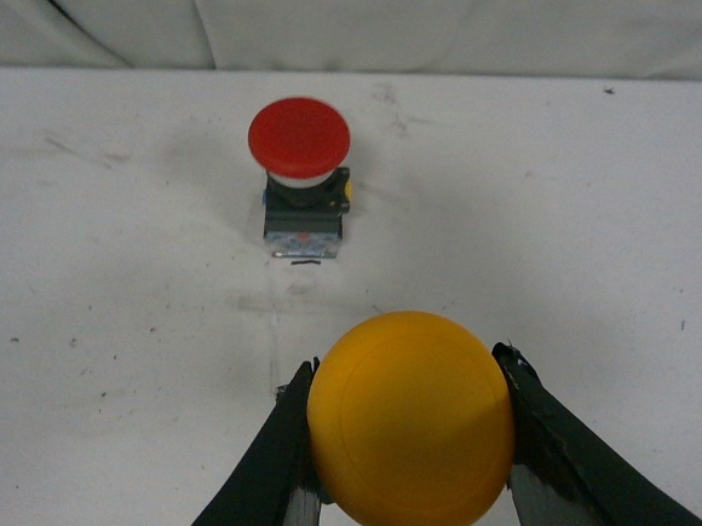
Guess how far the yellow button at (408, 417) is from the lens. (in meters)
About 0.080 m.
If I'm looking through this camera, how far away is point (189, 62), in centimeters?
About 28.4 cm.
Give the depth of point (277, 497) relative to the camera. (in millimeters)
About 65 mm.
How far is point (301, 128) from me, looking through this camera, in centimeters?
About 18.1 cm.
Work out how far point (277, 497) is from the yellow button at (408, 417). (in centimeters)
About 2.5 cm.
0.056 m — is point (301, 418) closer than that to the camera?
No.
